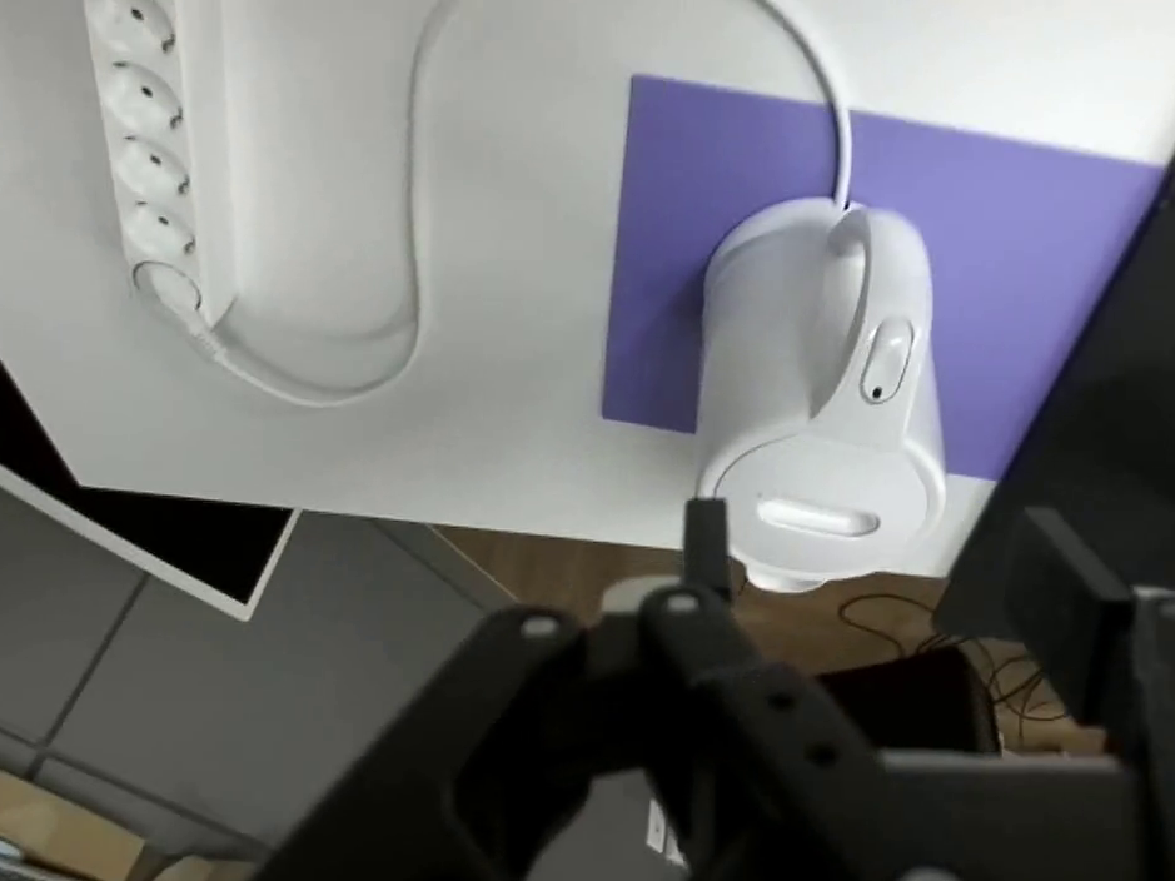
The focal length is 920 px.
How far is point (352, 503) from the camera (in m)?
0.761
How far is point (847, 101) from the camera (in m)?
0.482
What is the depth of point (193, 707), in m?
1.381
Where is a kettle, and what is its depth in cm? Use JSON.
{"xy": [817, 392], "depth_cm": 40.9}
